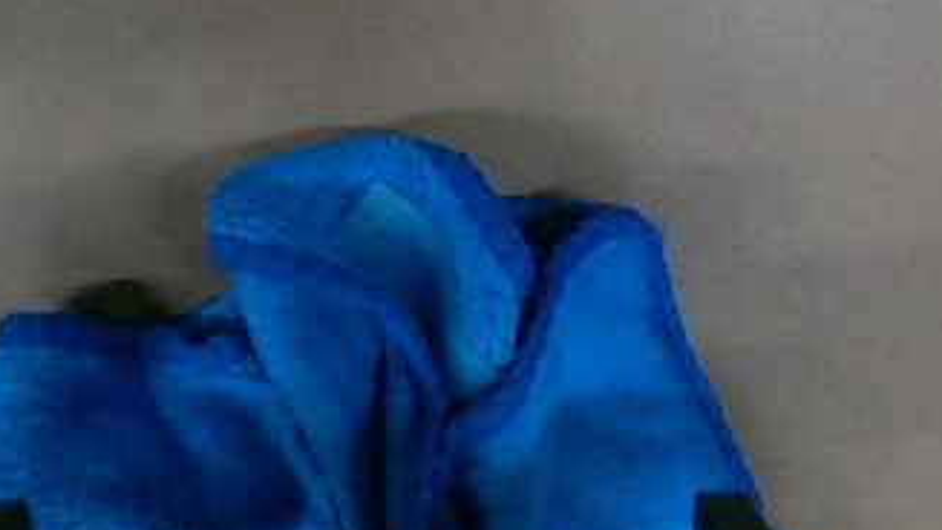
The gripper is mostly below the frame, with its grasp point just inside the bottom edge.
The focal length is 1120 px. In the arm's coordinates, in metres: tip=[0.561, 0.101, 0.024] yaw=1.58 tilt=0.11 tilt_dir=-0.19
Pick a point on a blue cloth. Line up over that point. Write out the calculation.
Blue cloth: at (364, 508)
Where the gripper would land: (365, 516)
Error right in the image: about 0.001 m
Error up in the image: about 0.008 m
Image right, in the arm's axes = (cos(yaw), sin(yaw)) = (cos(1.58), sin(1.58)) = (-0.009, 1.000)
Image up, in the arm's axes = (-sin(yaw), cos(yaw)) = (-1.000, -0.009)
Move = error right * image right + error up * image up = 0.001 * (-0.009, 1.000) + 0.008 * (-1.000, -0.009) = (-0.008, 0.001) m
New position = tip + move = (0.561, 0.101) + (-0.008, 0.001) = (0.553, 0.102) m
Length of the move = sqrt((-0.008)^2 + 0.001^2) = 0.008 m
Lined up already (within 0.02 m)? 0.008 < 0.02, so yes
